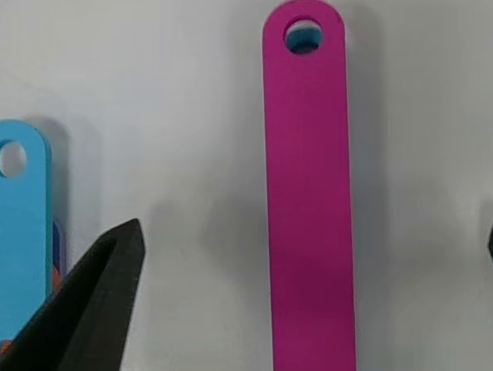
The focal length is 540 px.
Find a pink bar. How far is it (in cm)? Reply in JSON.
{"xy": [306, 108], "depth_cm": 12.8}
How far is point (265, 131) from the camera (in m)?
0.129
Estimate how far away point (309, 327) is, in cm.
12.8
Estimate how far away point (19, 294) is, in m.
0.134
